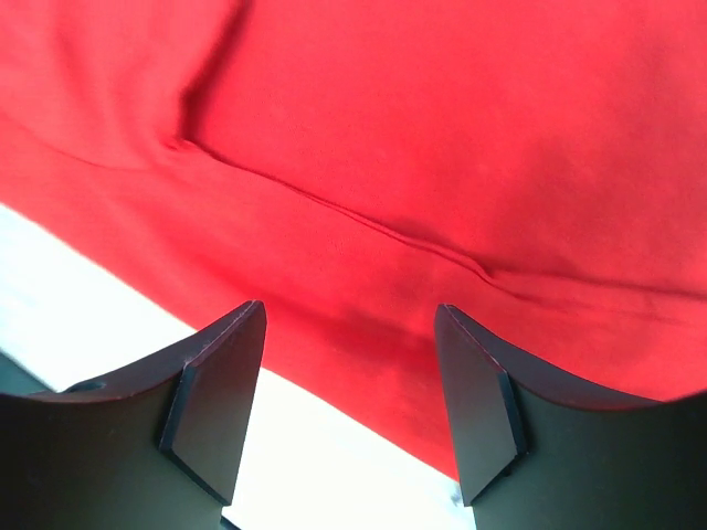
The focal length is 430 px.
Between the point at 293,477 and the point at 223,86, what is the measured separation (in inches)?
8.18

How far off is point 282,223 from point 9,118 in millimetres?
235

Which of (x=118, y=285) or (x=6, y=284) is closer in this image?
(x=118, y=285)

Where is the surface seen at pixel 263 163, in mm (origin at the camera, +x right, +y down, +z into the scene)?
(-46, -50, 217)

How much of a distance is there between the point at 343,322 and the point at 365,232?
0.144 ft

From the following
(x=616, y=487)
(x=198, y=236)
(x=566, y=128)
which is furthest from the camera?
(x=198, y=236)

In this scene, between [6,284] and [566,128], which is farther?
[6,284]

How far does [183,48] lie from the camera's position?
23.3 centimetres

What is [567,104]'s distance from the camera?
0.539ft

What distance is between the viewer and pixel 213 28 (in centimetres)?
22.4

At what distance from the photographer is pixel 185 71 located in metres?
0.23

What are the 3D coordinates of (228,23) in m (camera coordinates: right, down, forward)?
(-0.065, -0.124, 0.220)

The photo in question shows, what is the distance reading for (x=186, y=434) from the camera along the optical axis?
85mm

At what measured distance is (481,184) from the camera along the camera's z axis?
178 mm

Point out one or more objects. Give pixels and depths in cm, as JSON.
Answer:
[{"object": "red cloth", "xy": [442, 144], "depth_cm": 18.3}]

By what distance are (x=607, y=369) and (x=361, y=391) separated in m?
0.10

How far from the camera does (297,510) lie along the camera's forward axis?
8.93 inches

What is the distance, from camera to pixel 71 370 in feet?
0.95
